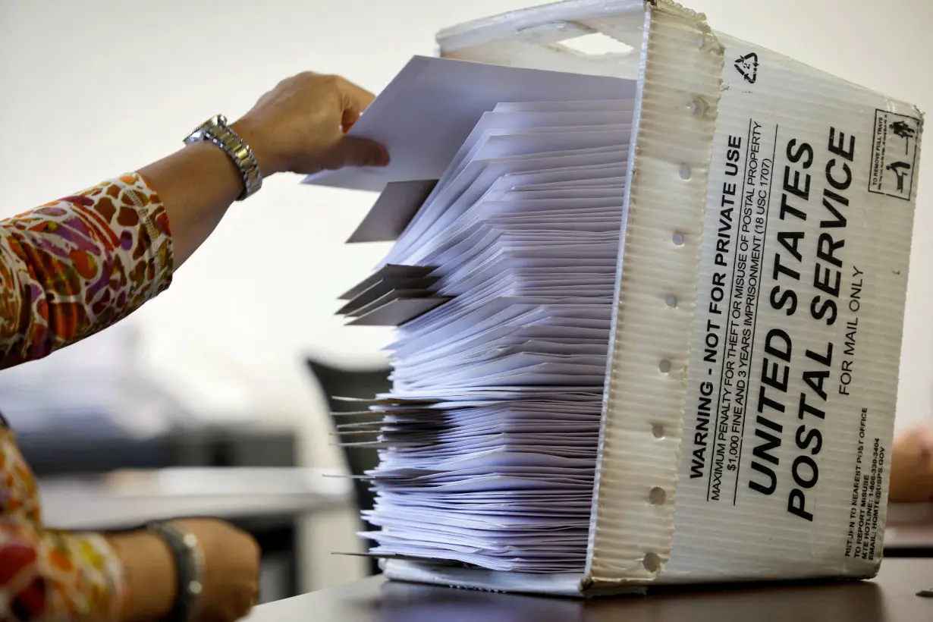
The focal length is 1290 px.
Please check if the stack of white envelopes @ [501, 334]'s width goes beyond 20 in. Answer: No
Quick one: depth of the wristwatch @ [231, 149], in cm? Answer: 103.3 cm
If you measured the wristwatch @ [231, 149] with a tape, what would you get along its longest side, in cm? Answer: 6.9 cm
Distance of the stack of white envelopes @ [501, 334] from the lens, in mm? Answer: 982 mm
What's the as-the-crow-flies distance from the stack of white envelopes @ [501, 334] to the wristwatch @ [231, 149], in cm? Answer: 26.6 cm
